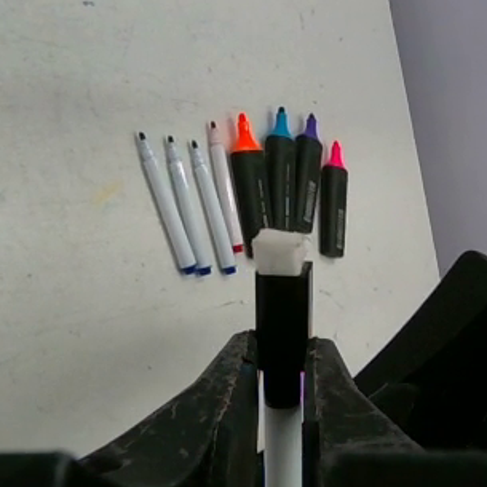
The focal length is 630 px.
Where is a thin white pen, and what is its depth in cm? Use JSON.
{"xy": [154, 171], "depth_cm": 36.5}
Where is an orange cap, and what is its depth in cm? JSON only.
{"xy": [246, 142], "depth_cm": 42.7}
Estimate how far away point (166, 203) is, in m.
0.371
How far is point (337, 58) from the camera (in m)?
0.572
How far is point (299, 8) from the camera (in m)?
0.526
